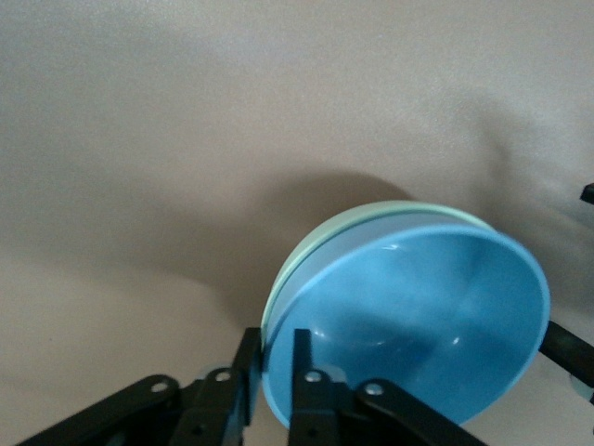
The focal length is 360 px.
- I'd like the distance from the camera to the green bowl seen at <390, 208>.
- Approx. 16.6 cm
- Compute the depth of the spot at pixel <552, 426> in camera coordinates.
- Approx. 27.2 cm
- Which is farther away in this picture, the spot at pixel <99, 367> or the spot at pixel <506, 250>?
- The spot at pixel <99, 367>
